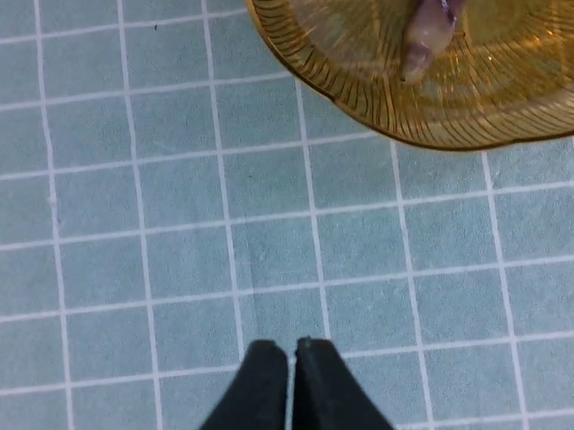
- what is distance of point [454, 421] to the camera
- Estimated at 0.359 m.
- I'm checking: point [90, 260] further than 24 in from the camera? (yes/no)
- No
